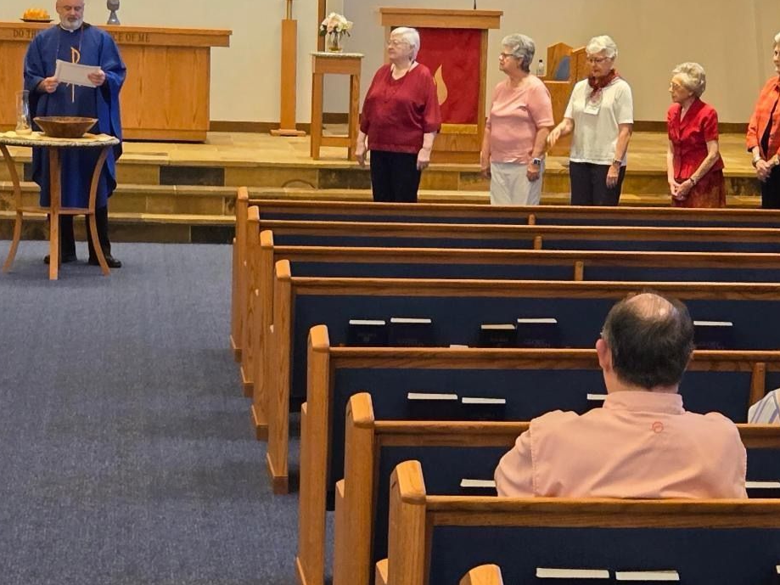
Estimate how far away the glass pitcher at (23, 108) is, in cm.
841.4
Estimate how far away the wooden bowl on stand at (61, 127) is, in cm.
832.8
